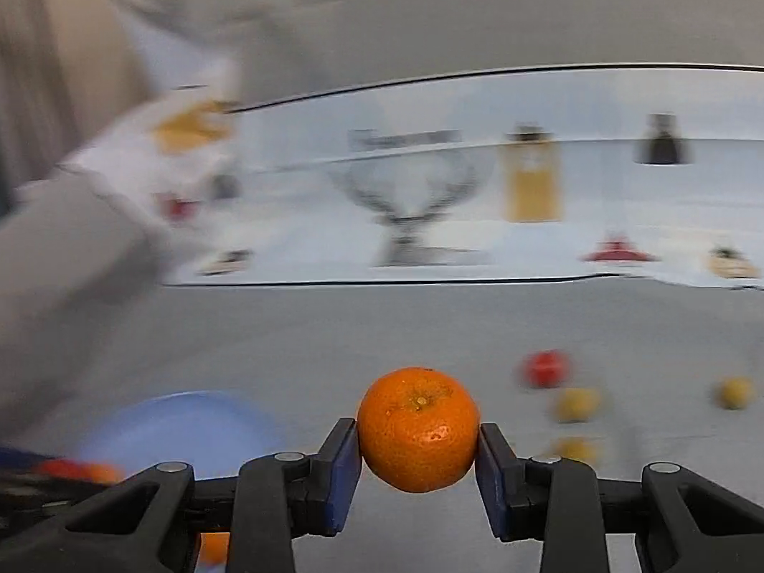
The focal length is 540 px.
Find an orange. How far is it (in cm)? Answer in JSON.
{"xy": [417, 421], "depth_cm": 13.0}
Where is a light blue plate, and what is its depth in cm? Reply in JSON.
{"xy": [214, 430], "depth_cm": 41.7}
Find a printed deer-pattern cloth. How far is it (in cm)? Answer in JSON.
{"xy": [676, 175], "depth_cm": 58.3}
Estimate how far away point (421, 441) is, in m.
0.127
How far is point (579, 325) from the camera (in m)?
0.490
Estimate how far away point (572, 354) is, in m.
0.459
